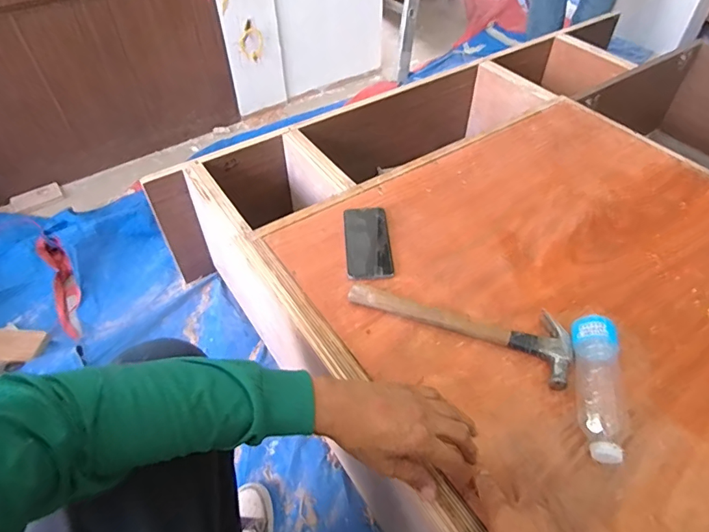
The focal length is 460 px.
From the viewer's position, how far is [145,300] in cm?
110.9

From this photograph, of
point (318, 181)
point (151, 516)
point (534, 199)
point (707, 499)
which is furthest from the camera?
point (318, 181)

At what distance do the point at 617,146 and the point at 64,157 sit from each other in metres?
1.444

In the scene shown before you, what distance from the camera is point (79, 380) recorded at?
0.420m

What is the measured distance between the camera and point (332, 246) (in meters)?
0.771

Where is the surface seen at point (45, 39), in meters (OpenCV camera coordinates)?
(-0.764, -0.563, 1.139)

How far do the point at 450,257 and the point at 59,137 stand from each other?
3.873ft

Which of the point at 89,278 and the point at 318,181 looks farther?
the point at 89,278

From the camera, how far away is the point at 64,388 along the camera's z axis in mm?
404

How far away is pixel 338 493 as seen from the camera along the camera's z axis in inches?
32.87

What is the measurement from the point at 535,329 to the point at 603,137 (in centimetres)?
55.7

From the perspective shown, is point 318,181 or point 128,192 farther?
point 128,192

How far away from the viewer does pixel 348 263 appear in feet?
2.445

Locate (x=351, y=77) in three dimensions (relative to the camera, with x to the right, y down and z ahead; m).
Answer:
(-0.010, -0.742, 1.768)

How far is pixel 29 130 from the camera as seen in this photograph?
125.6 cm

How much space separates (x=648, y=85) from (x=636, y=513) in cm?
124.7

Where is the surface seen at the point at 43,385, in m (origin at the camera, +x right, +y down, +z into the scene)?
(-0.258, 0.098, 0.396)

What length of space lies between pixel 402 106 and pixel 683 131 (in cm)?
105.2

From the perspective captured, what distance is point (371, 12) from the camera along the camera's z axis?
1593mm

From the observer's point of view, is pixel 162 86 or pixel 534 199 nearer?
pixel 534 199

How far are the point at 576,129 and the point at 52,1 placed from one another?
126.4 centimetres

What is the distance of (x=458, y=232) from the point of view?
2.584 ft

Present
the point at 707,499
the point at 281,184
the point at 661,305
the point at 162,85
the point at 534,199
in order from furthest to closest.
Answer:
1. the point at 162,85
2. the point at 281,184
3. the point at 534,199
4. the point at 661,305
5. the point at 707,499
